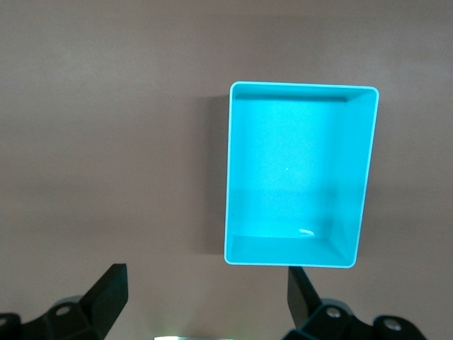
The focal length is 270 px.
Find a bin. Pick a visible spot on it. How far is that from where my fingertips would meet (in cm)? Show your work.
Where the fingertips would meet: at (210, 270), depth: about 16.4 cm
Bin: at (237, 178), depth: about 55.7 cm
Ahead = object depth - fingertip depth = 55.7 - 16.4 = 39.3 cm
Right of the fingertips: about 2.9 cm
Down from the fingertips: about -4.6 cm
Straight-line distance = sqrt(ahead^2 + right^2 + down^2) = sqrt(39.3^2 + 2.9^2 + (-4.6)^2) = 39.7 cm
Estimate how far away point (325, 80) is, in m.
0.52
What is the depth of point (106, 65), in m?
0.52
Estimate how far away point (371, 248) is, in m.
0.58
